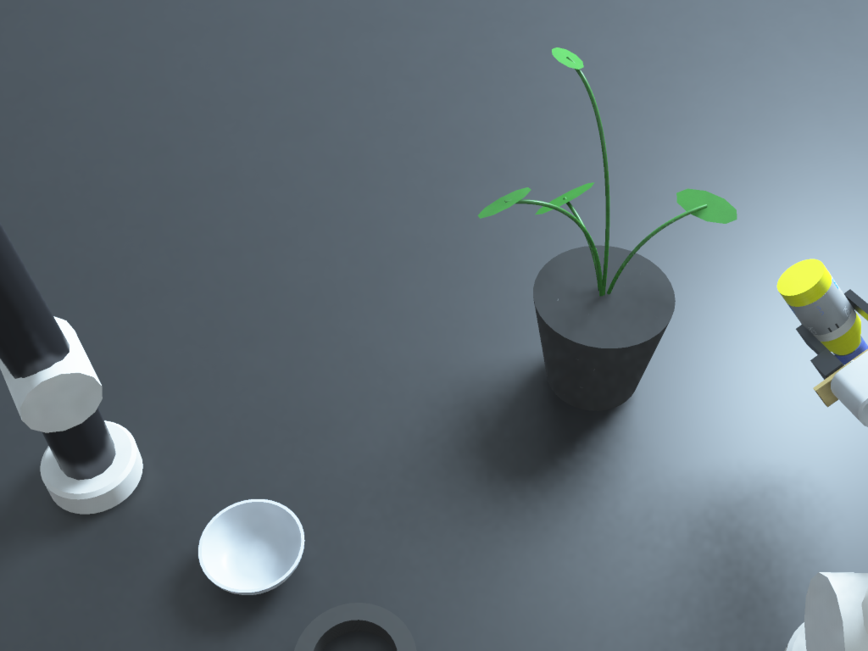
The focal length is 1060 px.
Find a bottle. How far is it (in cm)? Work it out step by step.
Pixel: (822, 308)
Edge pixels: (803, 325), (844, 297)
Span in pixels = sqrt((844 - 803)**2 + (325 - 297)**2) = 50 px
Real span ~ 4.4 cm
Depth = focal length * real span / span in pixels = 1060 * 4.4 / 50 = 93.3 cm
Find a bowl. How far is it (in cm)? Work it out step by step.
Pixel: (251, 547)
Edge pixels: (198, 547), (303, 547)
Span in pixels = 303 - 198 = 105 px
Real span ~ 9.7 cm
Depth = focal length * real span / span in pixels = 1060 * 9.7 / 105 = 97.9 cm
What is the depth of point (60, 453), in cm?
100.9
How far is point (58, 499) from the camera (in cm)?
104.1
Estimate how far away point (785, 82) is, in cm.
150.3
